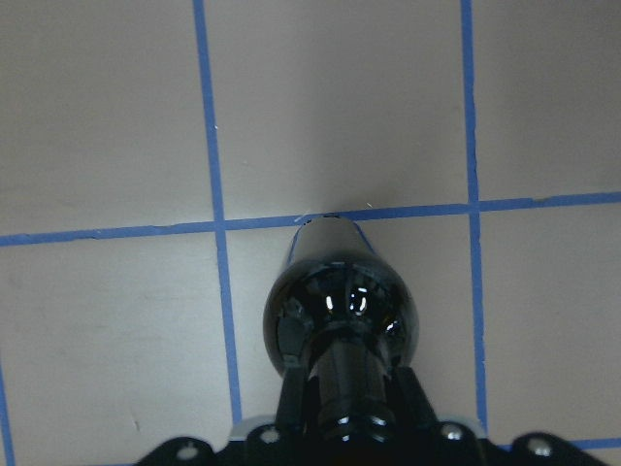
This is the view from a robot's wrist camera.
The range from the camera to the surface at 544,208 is 42.0 cm.
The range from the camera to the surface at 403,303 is 20.7 cm.
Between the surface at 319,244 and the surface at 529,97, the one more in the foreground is the surface at 319,244.
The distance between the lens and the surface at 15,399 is 45.6 cm.
